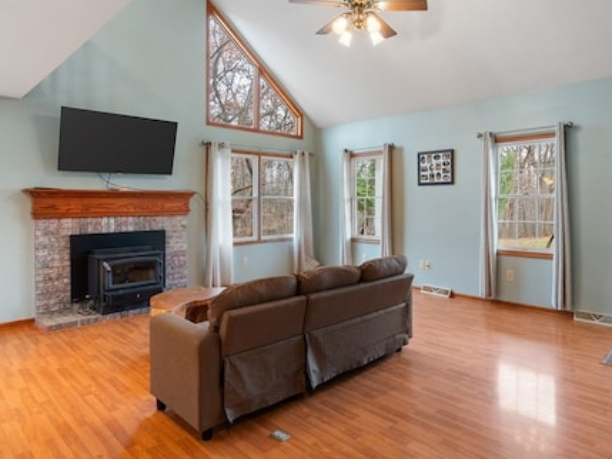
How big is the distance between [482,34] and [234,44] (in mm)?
3906

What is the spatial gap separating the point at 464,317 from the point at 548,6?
11.2ft

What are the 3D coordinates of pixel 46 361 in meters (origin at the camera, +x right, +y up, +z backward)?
(-2.16, -1.10, -3.86)

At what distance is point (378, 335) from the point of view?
3354 mm

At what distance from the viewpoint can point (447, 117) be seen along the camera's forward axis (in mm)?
5495

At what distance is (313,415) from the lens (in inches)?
106

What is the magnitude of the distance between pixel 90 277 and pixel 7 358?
1.32 meters

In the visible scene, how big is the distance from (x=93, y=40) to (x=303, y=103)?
10.3 ft

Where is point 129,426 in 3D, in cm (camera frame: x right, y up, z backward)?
(-104, -118, -270)

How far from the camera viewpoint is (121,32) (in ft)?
17.4

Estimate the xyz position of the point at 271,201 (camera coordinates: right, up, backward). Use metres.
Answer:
(-0.54, 0.49, -7.06)

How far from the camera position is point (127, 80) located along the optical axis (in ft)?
17.8

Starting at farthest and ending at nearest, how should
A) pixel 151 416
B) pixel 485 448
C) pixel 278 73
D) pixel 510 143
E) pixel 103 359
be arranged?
pixel 278 73, pixel 510 143, pixel 103 359, pixel 151 416, pixel 485 448

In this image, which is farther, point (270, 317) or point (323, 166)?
point (323, 166)

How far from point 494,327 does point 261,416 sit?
2.77 meters

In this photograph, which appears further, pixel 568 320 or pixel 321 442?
pixel 568 320

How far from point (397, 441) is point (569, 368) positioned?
181cm

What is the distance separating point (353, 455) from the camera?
2.25 m

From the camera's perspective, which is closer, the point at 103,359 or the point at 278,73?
the point at 103,359

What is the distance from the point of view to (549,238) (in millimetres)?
4630

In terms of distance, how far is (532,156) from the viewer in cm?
473

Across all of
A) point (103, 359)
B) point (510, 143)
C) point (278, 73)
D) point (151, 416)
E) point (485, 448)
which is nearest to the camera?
point (485, 448)

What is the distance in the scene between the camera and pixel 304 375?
9.42 feet
